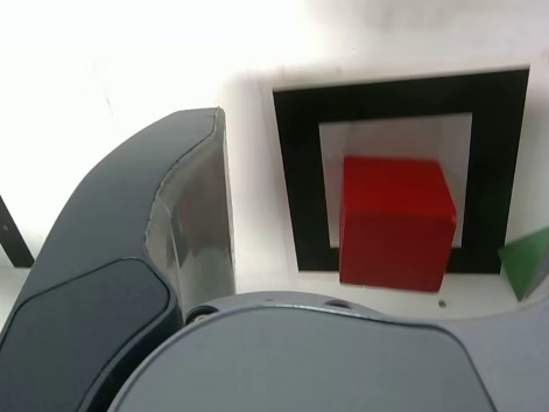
> With x increasing rightward, is the step dx from the image centre to the red cube @ (398, 218) positive?
yes
> For the longest reach from an image edge to the red cube @ (398, 218), should the arm enter from the left or right edge?
left
